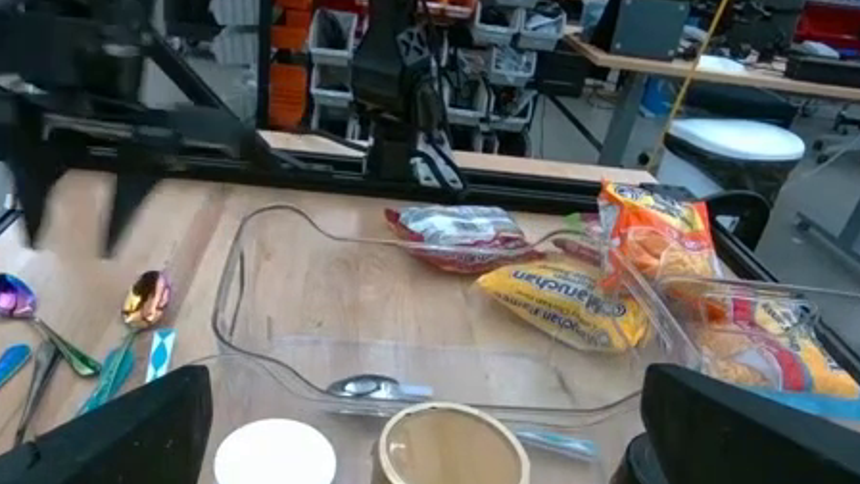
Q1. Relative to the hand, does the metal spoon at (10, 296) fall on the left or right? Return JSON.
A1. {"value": "left"}

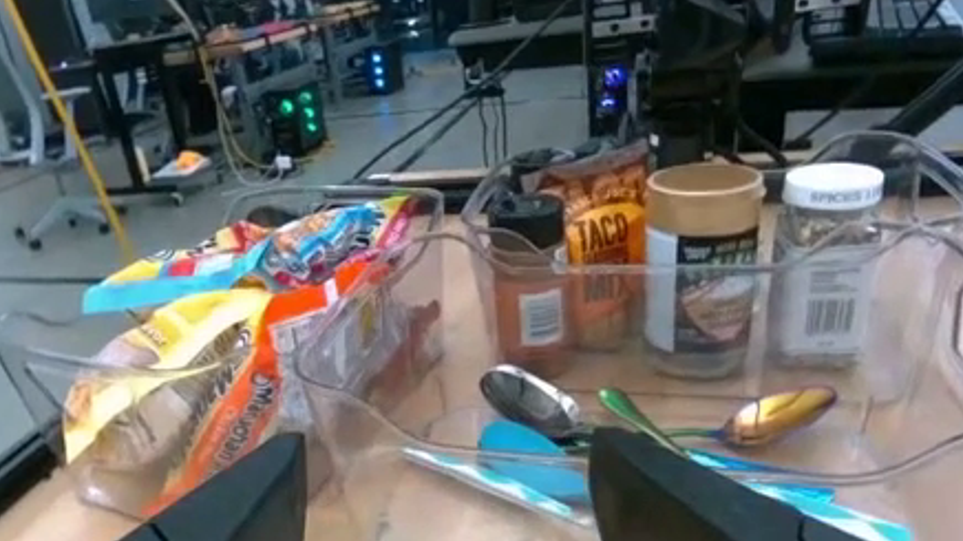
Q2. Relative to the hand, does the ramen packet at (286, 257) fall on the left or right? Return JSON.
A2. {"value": "left"}

